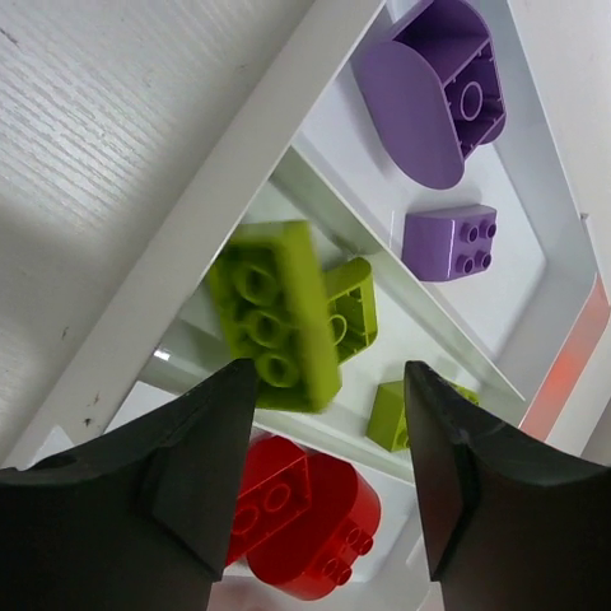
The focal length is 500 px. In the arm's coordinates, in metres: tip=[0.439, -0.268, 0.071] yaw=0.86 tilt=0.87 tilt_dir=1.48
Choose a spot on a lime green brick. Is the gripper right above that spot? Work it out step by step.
Lime green brick: pixel (264, 280)
Spot straight below the gripper: (313, 354)
Offset right in the picture ~ -0.007 m
Offset up in the picture ~ 0.023 m
Picture right, in the arm's axes = (cos(yaw), sin(yaw)) = (cos(0.86), sin(0.86)) = (0.652, 0.758)
Picture up, in the arm's axes = (-sin(yaw), cos(yaw)) = (-0.758, 0.652)
Move = offset right * picture right + offset up * picture up = -0.007 * (0.652, 0.758) + 0.023 * (-0.758, 0.652) = (-0.022, 0.010) m
Goal = tip + move = (0.439, -0.268) + (-0.022, 0.010) = (0.417, -0.258) m
Distance to move = sqrt((-0.022)**2 + 0.010**2) = 0.024 m
Lined up (within 0.02 m)? 0.024 >= 0.02, so no
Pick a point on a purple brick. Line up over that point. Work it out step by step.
Purple brick: pixel (447, 242)
Spot straight below the gripper: (313, 354)
Offset right in the picture ~ 0.105 m
Offset up in the picture ~ 0.008 m
Picture right, in the arm's axes = (cos(yaw), sin(yaw)) = (cos(0.86), sin(0.86)) = (0.652, 0.758)
Picture up, in the arm's axes = (-sin(yaw), cos(yaw)) = (-0.758, 0.652)
Move = offset right * picture right + offset up * picture up = 0.105 * (0.652, 0.758) + 0.008 * (-0.758, 0.652) = (0.062, 0.085) m
Goal = tip + move = (0.439, -0.268) + (0.062, 0.085) = (0.501, -0.183) m
Distance to move = sqrt(0.062**2 + 0.085**2) = 0.105 m
Lined up before the move (within 0.02 m)? 0.105 >= 0.02, so no
